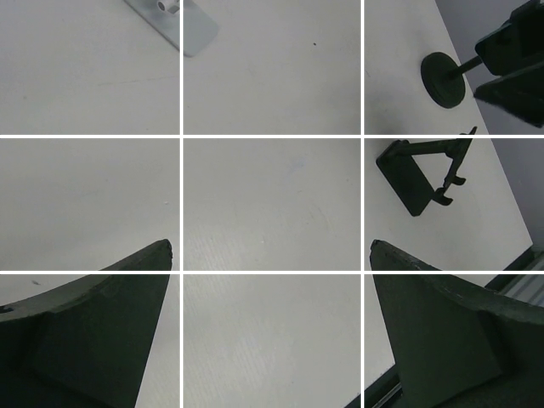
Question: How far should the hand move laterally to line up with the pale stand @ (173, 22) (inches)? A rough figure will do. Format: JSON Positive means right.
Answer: {"right_in": -5}

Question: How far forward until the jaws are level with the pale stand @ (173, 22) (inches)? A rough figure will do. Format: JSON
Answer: {"value_in": 13}

